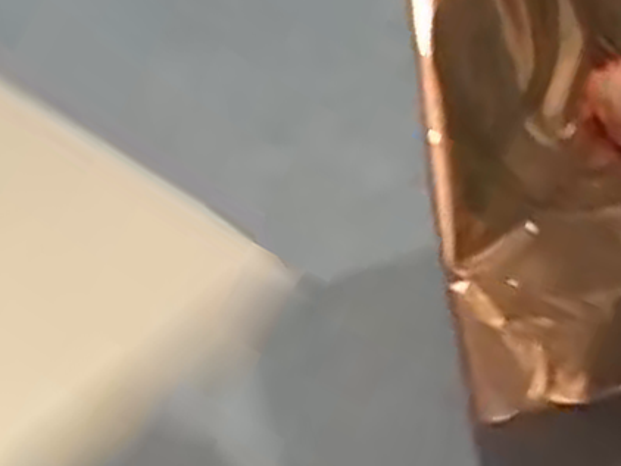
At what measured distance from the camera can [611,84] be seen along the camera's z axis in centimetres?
28.1

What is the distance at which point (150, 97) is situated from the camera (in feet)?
1.352

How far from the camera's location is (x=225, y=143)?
1.355 feet

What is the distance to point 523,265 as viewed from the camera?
257mm

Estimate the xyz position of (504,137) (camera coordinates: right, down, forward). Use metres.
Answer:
(0.045, -0.022, 0.267)

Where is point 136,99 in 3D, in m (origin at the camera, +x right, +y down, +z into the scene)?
(-0.061, -0.047, 0.412)

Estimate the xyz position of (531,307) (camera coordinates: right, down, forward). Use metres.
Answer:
(0.049, 0.017, 0.255)

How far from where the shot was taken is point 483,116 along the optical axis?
0.265 m

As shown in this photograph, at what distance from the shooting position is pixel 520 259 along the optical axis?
0.257 m

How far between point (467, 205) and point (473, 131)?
1.8 centimetres

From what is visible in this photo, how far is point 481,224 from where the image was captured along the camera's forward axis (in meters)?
0.257

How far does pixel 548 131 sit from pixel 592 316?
0.047 m

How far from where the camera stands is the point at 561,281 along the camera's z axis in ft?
0.848

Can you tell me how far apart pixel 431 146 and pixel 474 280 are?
0.102 feet

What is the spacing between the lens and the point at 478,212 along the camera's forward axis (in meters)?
0.258
